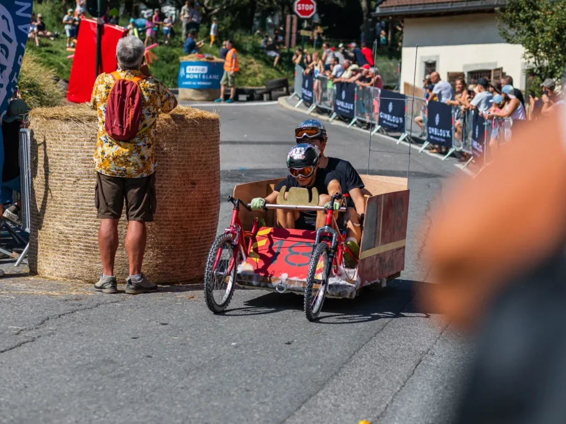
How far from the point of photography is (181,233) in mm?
7672

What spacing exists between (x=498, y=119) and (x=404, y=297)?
9.50 metres

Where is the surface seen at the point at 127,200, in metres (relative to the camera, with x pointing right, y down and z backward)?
(-1.22, -0.09, -7.19)

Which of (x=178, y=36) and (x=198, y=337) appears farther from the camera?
(x=178, y=36)

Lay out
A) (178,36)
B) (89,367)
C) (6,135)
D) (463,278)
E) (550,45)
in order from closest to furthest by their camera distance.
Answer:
(463,278)
(89,367)
(6,135)
(550,45)
(178,36)

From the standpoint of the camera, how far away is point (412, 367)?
5.38m

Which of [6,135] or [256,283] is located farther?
[6,135]

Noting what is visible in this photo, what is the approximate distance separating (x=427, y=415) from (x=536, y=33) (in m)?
19.2

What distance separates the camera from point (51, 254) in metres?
7.66

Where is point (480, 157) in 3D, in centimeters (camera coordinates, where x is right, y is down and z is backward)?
(353, -97, -1625)

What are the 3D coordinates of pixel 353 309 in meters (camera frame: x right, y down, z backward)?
(0.55, 0.76, -7.05)

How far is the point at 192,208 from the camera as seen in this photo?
7679 millimetres

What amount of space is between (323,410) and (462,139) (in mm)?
14896

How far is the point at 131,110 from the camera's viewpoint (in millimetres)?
6969

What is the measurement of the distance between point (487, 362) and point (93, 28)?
33.2 feet

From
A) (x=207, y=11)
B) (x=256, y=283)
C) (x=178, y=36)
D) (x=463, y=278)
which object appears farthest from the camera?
(x=207, y=11)

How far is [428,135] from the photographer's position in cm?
2052

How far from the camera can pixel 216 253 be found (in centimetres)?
652

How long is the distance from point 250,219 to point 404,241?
4.41ft

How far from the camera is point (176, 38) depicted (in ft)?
137

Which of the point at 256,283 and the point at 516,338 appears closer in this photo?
the point at 516,338

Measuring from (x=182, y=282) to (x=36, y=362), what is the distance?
2.65 metres

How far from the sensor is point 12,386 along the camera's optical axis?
4.77 meters
